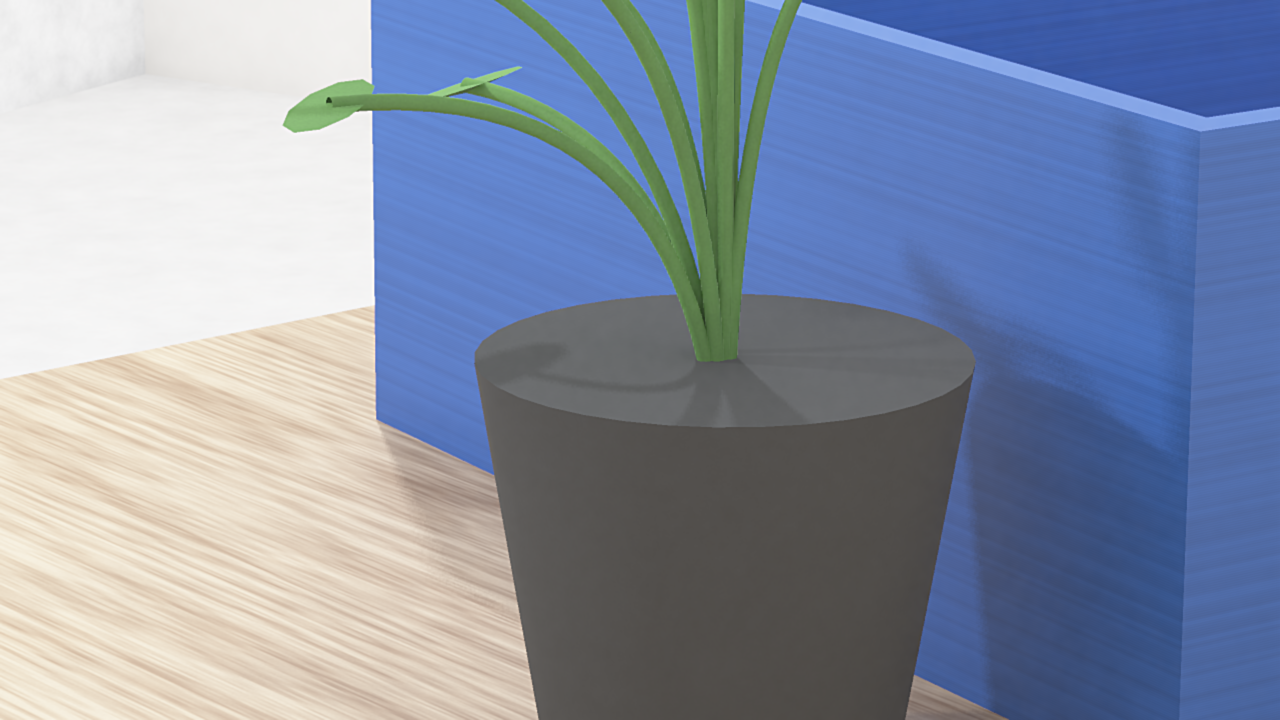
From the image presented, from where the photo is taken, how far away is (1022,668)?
1.191 meters

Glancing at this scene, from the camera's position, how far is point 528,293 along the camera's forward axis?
1375mm

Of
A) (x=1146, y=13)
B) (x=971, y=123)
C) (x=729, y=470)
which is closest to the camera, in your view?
(x=729, y=470)

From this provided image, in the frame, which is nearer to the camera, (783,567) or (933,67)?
(783,567)

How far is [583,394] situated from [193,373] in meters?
0.446

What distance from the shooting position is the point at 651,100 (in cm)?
130.2

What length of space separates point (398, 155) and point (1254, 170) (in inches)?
15.36

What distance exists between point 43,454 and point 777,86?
30.5 centimetres

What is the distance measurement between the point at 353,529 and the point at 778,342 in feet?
0.830

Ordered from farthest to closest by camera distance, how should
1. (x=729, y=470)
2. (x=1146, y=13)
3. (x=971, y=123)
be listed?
(x=1146, y=13) → (x=971, y=123) → (x=729, y=470)

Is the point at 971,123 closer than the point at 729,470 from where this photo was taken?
No

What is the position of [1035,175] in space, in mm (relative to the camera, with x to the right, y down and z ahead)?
(99, -46, 1156)

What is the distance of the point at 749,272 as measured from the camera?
1.272 meters

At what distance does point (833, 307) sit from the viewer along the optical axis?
1171 millimetres

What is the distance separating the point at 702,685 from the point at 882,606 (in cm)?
4.8

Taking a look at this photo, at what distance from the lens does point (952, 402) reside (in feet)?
3.610

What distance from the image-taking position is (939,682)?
1223mm

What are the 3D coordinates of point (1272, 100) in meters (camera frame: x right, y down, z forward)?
(0.224, -0.092, 1.630)

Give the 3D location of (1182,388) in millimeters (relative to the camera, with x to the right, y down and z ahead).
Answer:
(132, 7, 1118)

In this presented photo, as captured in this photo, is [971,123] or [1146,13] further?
[1146,13]

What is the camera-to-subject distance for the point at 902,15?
1532 millimetres

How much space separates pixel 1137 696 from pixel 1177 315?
0.333 ft

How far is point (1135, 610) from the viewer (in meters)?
1.147
